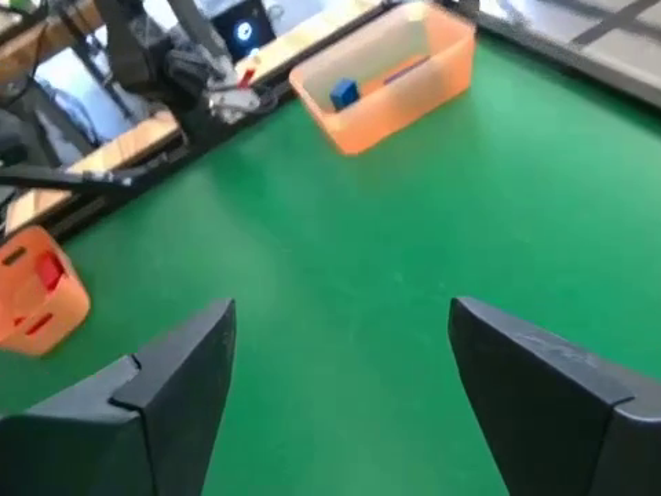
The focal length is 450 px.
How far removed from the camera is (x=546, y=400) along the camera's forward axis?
0.074 metres

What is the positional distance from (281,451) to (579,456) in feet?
1.021

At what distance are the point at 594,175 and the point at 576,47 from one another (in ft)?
0.577

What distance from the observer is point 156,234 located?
540 mm

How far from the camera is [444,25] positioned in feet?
1.621

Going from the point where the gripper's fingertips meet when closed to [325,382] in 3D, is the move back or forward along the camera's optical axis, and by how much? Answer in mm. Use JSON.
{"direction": "forward", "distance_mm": 254}

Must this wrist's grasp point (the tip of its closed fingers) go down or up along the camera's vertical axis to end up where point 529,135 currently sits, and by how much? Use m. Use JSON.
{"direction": "up", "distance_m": 0.127}

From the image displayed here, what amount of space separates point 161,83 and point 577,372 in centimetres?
56.9

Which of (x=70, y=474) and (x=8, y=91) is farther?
(x=8, y=91)

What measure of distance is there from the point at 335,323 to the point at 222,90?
359 millimetres

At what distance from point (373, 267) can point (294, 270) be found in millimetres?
80

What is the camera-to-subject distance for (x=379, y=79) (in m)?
0.567

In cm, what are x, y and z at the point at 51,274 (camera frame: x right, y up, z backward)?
(-33.7, -3.2, -52.7)

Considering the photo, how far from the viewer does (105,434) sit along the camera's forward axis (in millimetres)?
50

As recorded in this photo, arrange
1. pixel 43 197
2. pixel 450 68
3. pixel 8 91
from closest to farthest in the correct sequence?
pixel 450 68 < pixel 43 197 < pixel 8 91

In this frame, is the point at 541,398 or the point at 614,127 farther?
the point at 614,127

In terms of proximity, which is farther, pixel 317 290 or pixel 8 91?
pixel 8 91

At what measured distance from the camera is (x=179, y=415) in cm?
7.1

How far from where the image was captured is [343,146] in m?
0.496

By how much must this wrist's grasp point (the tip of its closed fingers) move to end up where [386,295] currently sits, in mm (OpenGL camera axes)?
(42, -23, -282)

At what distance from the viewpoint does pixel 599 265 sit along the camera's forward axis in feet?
1.137

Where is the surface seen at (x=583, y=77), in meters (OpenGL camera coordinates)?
(0.254, 0.172, -0.460)

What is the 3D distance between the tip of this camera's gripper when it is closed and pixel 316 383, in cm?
27.3

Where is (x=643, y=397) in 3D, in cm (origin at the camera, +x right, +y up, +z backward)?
(4.3, -2.0, -6.3)

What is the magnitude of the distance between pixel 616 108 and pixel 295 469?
42.4 centimetres

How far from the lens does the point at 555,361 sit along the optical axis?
2.90 inches

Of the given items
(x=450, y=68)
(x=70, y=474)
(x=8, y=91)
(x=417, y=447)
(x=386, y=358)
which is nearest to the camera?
(x=70, y=474)
